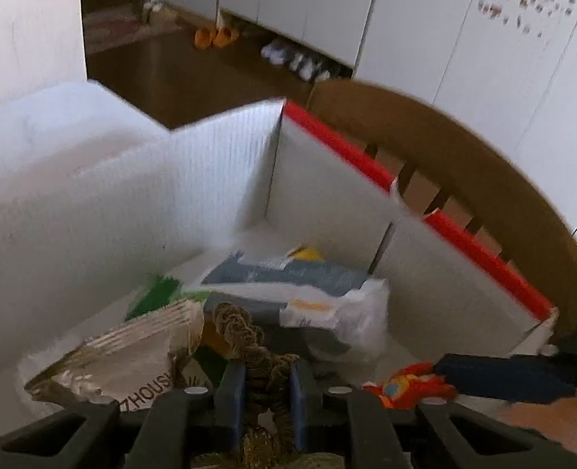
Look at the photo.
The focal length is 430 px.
Question: Give the depth of point (101, 123) relative to the camera. I need it in m.
Answer: 0.408m.

Question: Give the depth of point (62, 292) relative to the camera. I need it in m.
Answer: 0.228m.

Question: Give the depth of point (514, 233) relative to the camera. I need it in m.
Answer: 0.425m.

Question: Give the depth of point (525, 439) relative to the camera. I need it in m.
Answer: 0.071m.

Question: Give the depth of point (104, 67) relative to the camera. I need it in m.
Answer: 2.043m.

Question: Give the depth of point (494, 104) relative to the camera. I need it in m.
Answer: 1.541m.

Question: What distance is point (517, 29) from the camera at, in m?
Answer: 1.320m.

